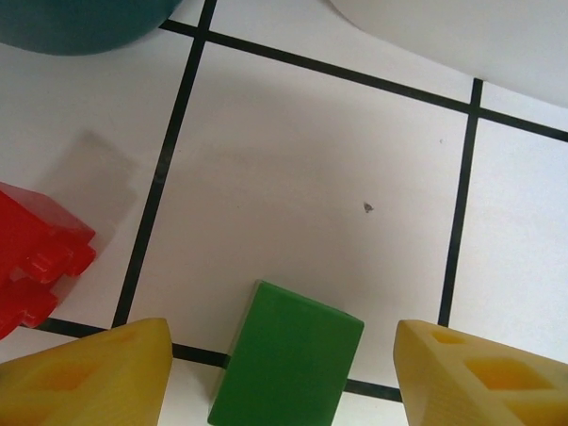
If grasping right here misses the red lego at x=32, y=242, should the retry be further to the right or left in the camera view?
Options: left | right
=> left
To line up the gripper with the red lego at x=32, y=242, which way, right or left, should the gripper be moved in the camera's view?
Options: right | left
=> left
